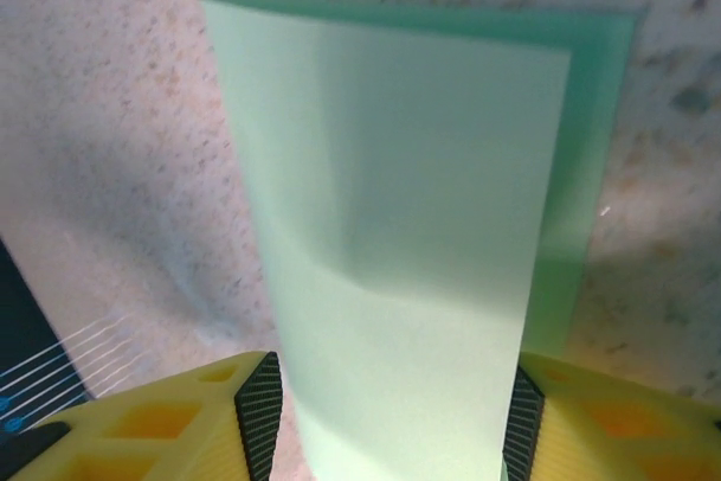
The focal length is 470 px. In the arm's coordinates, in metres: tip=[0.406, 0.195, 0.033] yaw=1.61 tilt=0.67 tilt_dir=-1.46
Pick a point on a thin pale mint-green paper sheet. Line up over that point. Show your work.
Thin pale mint-green paper sheet: pixel (396, 149)
Where the gripper would land: (444, 315)
Gap right in the image: about -0.012 m
Gap up in the image: about 0.039 m
Image right, in the arm's axes = (cos(yaw), sin(yaw)) = (cos(1.61), sin(1.61)) = (-0.039, 0.999)
Image up, in the arm's axes = (-sin(yaw), cos(yaw)) = (-0.999, -0.039)
Move = gap right * image right + gap up * image up = -0.012 * (-0.039, 0.999) + 0.039 * (-0.999, -0.039) = (-0.038, -0.014) m
Target = tip + move = (0.406, 0.195) + (-0.038, -0.014) = (0.368, 0.181) m
Length of the move = sqrt((-0.038)^2 + (-0.014)^2) = 0.040 m
Already lined up (within 0.02 m)? 0.040 >= 0.02, so no
